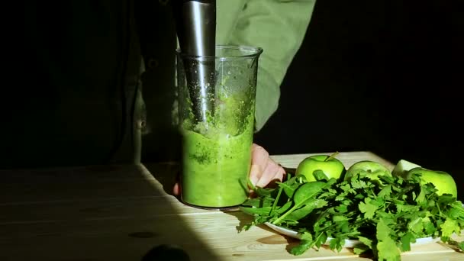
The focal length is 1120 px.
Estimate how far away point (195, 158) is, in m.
1.63
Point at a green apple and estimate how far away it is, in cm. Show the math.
Location: (436, 180)
Edges: (411, 169), (457, 189)
Span in the image = sqrt((457 - 411)^2 + (189 - 169)^2) = 50 px
Actual span: about 7.2 cm
Depth = focal length * actual span / span in the image = 1120 * 7.2 / 50 = 161.3 cm
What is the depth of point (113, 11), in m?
1.99
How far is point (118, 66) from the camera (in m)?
2.01
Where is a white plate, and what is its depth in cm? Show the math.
Location: (347, 242)
Edges: (265, 223), (439, 240)
Span in the image = sqrt((439 - 265)^2 + (240 - 223)^2) = 175 px
Actual span: about 23.4 cm
Depth = focal length * actual span / span in the image = 1120 * 23.4 / 175 = 149.8 cm
